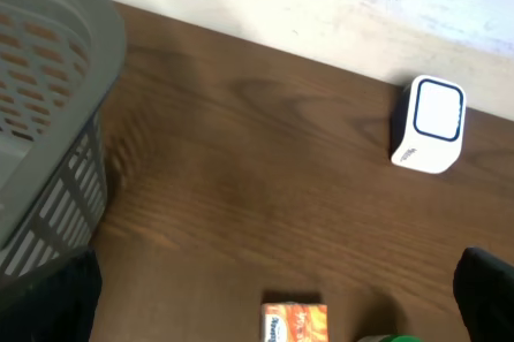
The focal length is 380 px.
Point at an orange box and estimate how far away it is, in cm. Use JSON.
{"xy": [293, 323], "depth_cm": 40.3}
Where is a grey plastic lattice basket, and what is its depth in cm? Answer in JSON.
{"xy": [14, 42], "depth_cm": 31.7}
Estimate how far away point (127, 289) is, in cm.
41.2
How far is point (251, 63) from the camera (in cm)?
60.5
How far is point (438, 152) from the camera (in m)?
0.528
